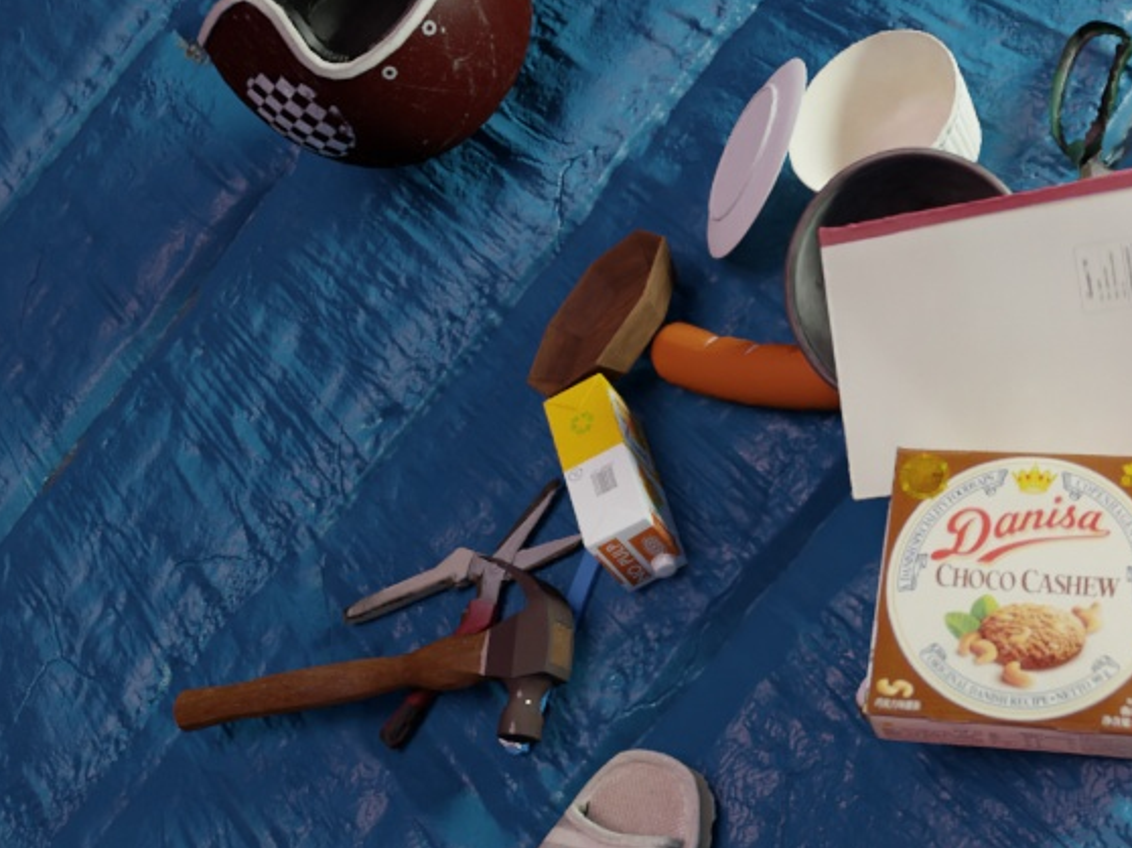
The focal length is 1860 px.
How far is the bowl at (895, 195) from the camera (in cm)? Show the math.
Endpoints: (978, 162), (804, 357)
True size: about 14.5 cm
Size in the image = sqrt((978 - 804)^2 + (357 - 162)^2) = 261 px
Depth = focal length * true size / size in the image = 1860 * 14.5 / 261 = 103.3 cm
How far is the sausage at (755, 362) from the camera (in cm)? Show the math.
Endpoints: (649, 353), (836, 391)
True size: about 11.4 cm
Size in the image = sqrt((836 - 649)^2 + (391 - 353)^2) = 191 px
Depth = focal length * true size / size in the image = 1860 * 11.4 / 191 = 111.0 cm
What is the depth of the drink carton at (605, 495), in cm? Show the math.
Endpoints: (577, 383), (646, 585)
True size: about 12.8 cm
Size in the image = sqrt((646 - 577)^2 + (585 - 383)^2) = 213 px
Depth = focal length * true size / size in the image = 1860 * 12.8 / 213 = 111.8 cm
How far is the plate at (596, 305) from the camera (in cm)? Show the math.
Endpoints: (662, 236), (547, 397)
True size: about 12.6 cm
Size in the image = sqrt((662 - 547)^2 + (397 - 236)^2) = 198 px
Depth = focal length * true size / size in the image = 1860 * 12.6 / 198 = 118.4 cm
